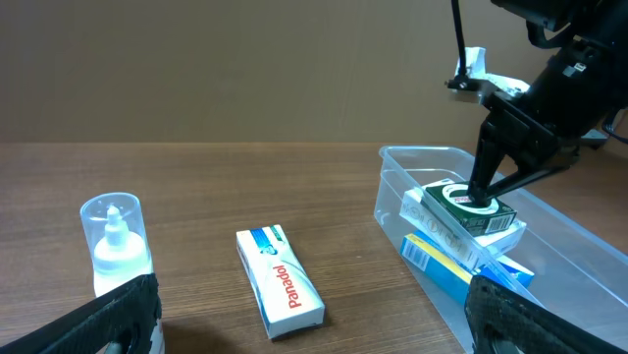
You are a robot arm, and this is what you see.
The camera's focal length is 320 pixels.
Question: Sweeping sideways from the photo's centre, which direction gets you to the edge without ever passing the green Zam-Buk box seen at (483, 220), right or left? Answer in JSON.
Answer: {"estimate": "left"}

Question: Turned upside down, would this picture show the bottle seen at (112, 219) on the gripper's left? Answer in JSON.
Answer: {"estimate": "no"}

